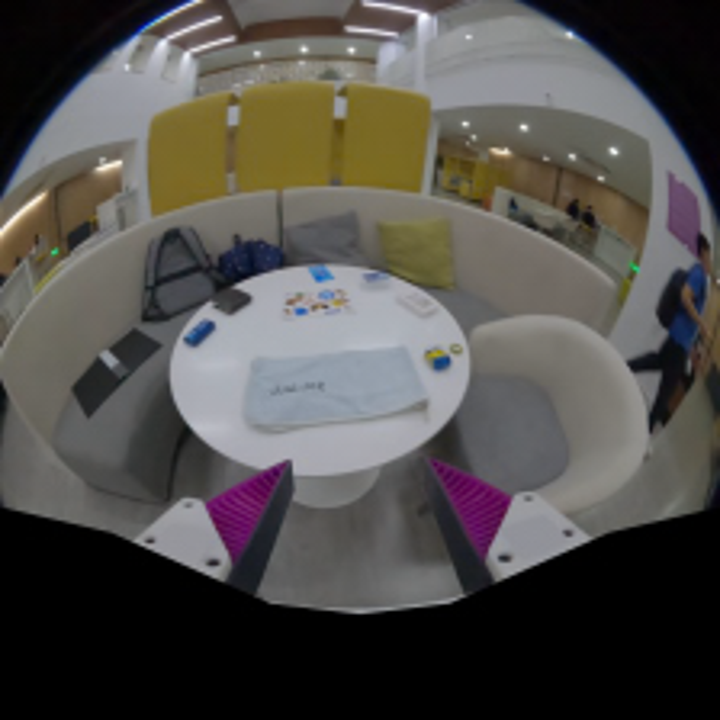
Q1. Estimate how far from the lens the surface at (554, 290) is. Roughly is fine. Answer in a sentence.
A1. The surface at (554, 290) appears at a camera distance of 111 centimeters.

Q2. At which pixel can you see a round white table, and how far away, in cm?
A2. (226, 403), 54 centimeters

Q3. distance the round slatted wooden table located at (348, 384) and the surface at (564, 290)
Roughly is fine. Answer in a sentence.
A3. I'd need a view that shows the round slatted wooden table, and this one doesn't.

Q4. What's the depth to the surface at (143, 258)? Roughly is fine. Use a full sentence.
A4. The distance from the camera to the surface at (143, 258) comes out to 106 centimeters.

